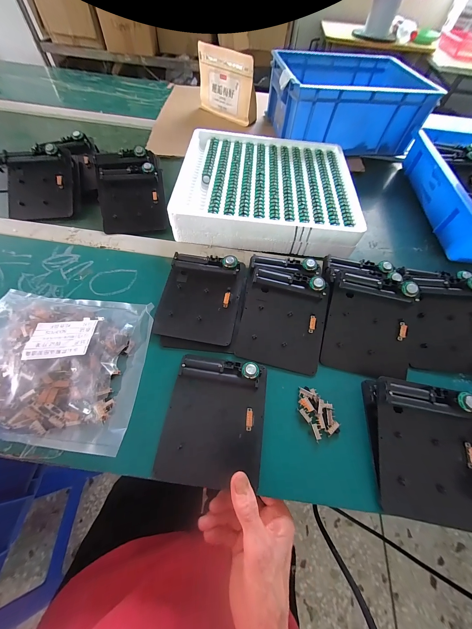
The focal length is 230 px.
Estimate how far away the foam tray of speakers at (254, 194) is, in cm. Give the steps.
Endpoints: (169, 200), (366, 224)
True size ≈ 39.2 cm
Size in pixels = sqrt((366 - 169)^2 + (224 - 200)^2) = 198 px
Distance = focal length * true size / size in pixels = 230 * 39.2 / 198 = 45.5 cm
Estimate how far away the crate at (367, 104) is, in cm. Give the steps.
Endpoints: (270, 84), (445, 94)
True size ≈ 44.1 cm
Size in pixels = sqrt((445 - 270)^2 + (94 - 84)^2) = 175 px
Distance = focal length * true size / size in pixels = 230 * 44.1 / 175 = 58.0 cm
